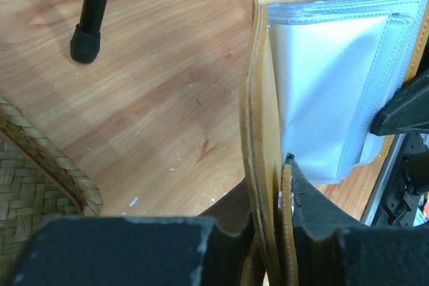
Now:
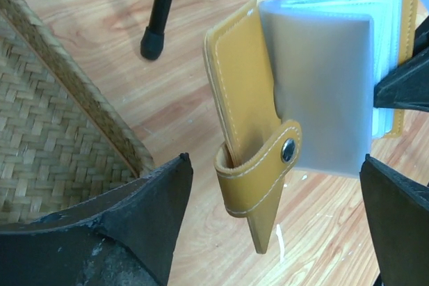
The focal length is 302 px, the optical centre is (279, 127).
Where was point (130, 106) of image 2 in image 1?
[62, 121]
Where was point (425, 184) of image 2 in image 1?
[376, 175]
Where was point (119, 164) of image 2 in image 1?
[53, 191]
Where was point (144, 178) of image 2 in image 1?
on the gripper
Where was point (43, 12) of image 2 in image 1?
out of view
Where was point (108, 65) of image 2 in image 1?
[29, 71]
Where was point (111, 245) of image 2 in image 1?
on the gripper
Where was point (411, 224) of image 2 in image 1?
on the gripper
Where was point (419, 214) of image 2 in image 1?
on the gripper
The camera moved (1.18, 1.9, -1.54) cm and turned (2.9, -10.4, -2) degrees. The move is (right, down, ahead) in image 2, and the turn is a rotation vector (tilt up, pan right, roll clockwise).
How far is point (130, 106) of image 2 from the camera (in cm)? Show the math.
Same point in image 1: (62, 121)
Lens distortion: small
Without the rotation = (62, 121) rotated by (-2.9, 10.4, 2) degrees = (136, 130)
Parallax in y = 130 − 106 = 24 px
Pixels from centre = 130 − 127 = 3 px
Depth = (focal length × move down − pixels from centre × move ahead) ÷ parallax = (302 × 1.9 − 3 × (-1.54)) ÷ 24 = (573.8 − (-4.62)) ÷ 24 = 578.42 ÷ 24 = 24.1 cm
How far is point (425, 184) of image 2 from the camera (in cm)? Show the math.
Same point in image 1: (376, 175)
Lens distortion: small
Without the rotation = (376, 175) rotated by (-2.9, 10.4, 2) degrees = (440, 200)
Parallax in y = 200 − 184 = 16 px
Pixels from centre = 200 − 127 = 73 px
Depth = (focal length × move down − pixels from centre × move ahead) ÷ parallax = (302 × 1.9 − 73 × (-1.54)) ÷ 16 = (573.8 − (-112.42)) ÷ 16 = 686.22 ÷ 16 = 42.9 cm
